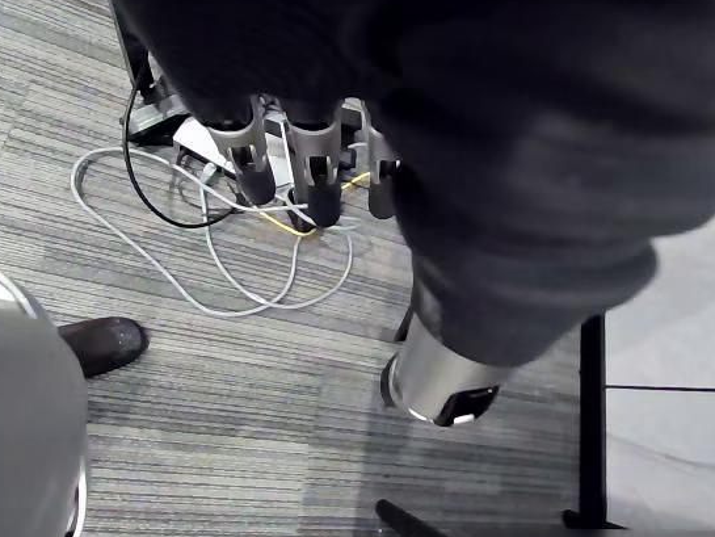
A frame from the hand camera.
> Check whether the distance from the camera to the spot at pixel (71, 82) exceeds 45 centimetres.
yes
